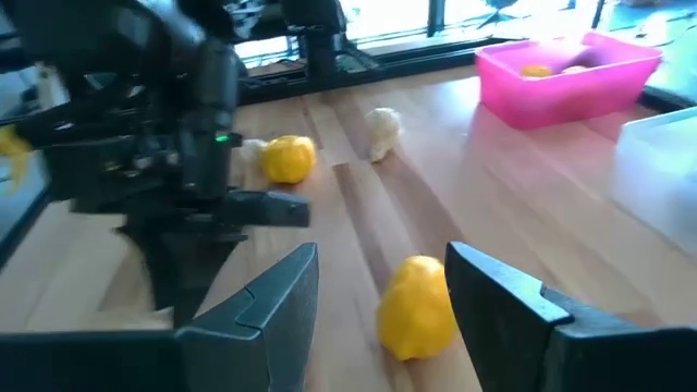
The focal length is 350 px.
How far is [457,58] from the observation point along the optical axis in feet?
1.99

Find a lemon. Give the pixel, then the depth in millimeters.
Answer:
[415, 307], 204 millimeters

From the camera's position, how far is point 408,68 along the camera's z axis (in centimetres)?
59.5

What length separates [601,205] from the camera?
0.32 metres

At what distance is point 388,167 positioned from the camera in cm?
39.3

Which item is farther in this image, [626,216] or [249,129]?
[249,129]

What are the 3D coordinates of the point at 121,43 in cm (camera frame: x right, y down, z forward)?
(-11.2, -7.4, 16.9)

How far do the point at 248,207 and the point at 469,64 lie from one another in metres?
0.54

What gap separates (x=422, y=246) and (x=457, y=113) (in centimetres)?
25.3

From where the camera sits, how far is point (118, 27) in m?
0.16

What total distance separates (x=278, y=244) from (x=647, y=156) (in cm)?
30.6

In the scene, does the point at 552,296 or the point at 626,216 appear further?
the point at 626,216

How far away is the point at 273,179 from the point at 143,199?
0.535 ft

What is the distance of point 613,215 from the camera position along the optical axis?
30.7cm

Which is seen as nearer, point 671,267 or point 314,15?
point 671,267

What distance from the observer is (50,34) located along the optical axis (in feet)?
0.53

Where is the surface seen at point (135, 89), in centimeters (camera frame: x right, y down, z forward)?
(-12.3, -6.0, 19.7)

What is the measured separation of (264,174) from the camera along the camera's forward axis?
1.211 ft
